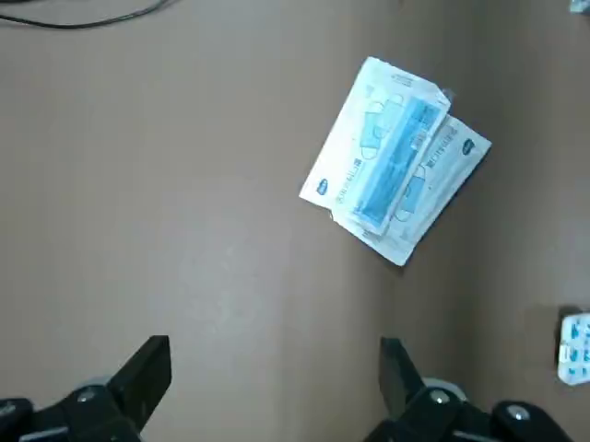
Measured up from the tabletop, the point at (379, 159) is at 2 cm.
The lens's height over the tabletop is 58 cm.
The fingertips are 43 cm off the tabletop.
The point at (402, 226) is 2 cm above the tabletop.
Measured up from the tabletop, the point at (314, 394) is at 0 cm.
